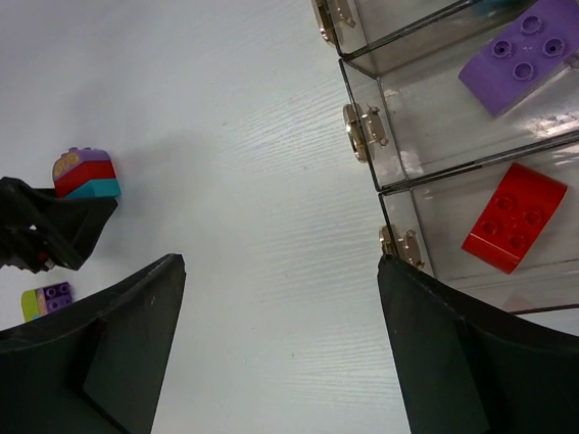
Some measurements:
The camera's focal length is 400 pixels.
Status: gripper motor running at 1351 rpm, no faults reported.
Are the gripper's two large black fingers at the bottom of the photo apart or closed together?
Apart
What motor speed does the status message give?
1351 rpm
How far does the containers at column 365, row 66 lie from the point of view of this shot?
25.3 centimeters
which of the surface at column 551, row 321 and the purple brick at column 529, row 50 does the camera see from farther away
the surface at column 551, row 321
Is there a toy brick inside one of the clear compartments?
Yes, there is.
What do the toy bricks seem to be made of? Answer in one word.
Plastic
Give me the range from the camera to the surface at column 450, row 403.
8.6 centimeters
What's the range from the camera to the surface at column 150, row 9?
37.5 centimeters
